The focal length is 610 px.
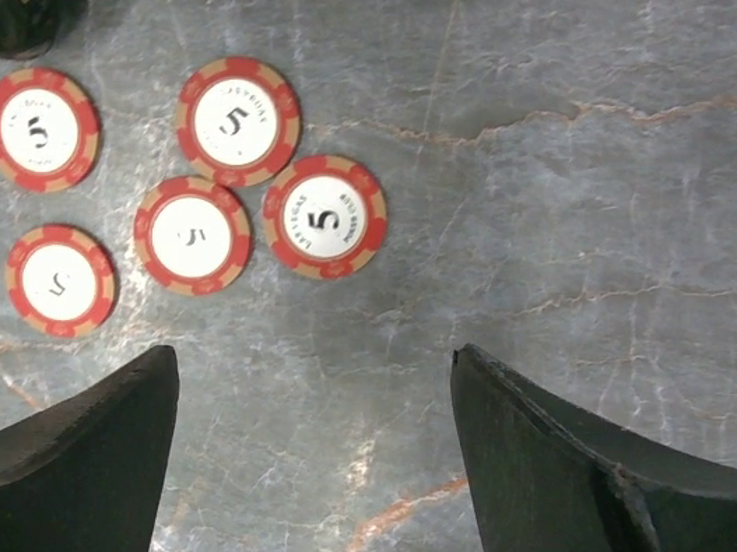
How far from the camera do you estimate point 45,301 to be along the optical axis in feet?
0.661

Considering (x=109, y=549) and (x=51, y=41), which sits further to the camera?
(x=51, y=41)

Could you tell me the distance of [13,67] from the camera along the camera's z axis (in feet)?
0.617

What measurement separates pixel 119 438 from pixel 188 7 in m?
0.139

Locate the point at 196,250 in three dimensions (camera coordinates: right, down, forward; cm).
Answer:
(-5.7, -0.8, 19.7)

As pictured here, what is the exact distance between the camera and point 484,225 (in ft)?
0.645

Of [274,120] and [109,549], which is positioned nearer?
[109,549]

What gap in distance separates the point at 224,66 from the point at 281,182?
1.55 inches

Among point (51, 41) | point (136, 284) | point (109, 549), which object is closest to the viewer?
point (109, 549)

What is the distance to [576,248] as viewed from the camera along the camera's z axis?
198 millimetres

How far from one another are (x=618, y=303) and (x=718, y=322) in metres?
0.032

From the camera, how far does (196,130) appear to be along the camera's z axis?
7.45 inches

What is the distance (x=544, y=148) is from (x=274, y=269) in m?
0.093

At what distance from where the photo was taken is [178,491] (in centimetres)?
21.9

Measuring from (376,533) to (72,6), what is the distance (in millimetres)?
208

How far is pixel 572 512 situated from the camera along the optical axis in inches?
3.23

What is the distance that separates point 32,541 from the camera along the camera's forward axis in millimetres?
71

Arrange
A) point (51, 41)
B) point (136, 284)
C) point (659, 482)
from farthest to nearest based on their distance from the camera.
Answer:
point (136, 284), point (51, 41), point (659, 482)

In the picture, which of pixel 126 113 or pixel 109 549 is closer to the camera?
pixel 109 549

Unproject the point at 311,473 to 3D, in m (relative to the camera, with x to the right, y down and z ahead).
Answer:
(-0.021, 0.071, 0.216)

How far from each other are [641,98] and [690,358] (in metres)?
0.085

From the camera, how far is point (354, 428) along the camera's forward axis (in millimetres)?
212

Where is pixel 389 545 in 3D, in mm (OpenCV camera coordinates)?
(7, 100, 222)
